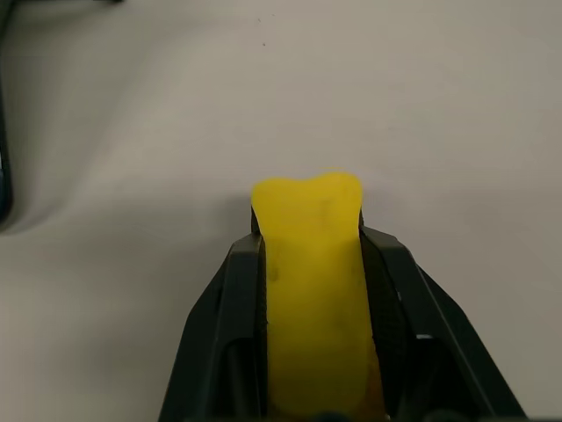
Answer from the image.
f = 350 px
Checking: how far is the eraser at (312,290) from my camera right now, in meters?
Approx. 0.084 m
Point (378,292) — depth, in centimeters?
Approx. 7.6 cm
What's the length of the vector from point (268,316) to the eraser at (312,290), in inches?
Approx. 0.5 in
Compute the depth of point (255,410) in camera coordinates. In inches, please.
Approx. 2.5 in
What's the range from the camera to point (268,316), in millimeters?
Approx. 81 mm
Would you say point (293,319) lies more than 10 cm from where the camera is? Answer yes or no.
No
